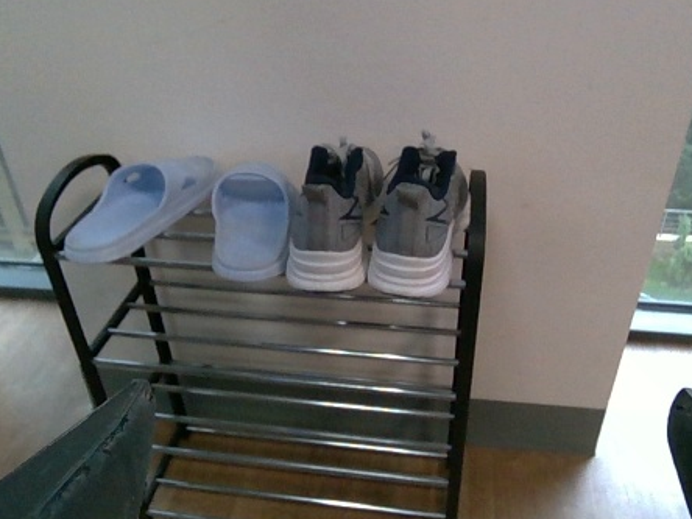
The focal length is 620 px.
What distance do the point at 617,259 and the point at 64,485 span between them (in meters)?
0.720

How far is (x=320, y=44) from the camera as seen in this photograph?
2.086 feet

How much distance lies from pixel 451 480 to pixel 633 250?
14.74 inches

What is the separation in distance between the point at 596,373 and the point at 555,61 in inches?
16.23

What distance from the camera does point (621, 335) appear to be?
759 millimetres

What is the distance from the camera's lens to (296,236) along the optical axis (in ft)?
2.082

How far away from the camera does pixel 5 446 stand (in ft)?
3.786

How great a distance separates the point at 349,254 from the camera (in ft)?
2.074

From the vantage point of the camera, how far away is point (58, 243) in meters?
0.665

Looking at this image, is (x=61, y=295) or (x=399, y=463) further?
(x=399, y=463)

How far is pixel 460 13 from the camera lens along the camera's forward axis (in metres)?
0.609

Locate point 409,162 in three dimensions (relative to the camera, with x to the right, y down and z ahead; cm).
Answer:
(6.3, -9.6, 61.4)

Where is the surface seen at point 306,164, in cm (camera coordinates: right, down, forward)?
(-4.3, -10.5, 68.9)

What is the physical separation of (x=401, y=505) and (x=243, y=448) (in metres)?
0.287

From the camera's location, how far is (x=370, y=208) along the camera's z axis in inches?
25.67

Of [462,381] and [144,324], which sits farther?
[144,324]

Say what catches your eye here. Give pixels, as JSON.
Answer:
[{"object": "shoe rack", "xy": [301, 382]}]
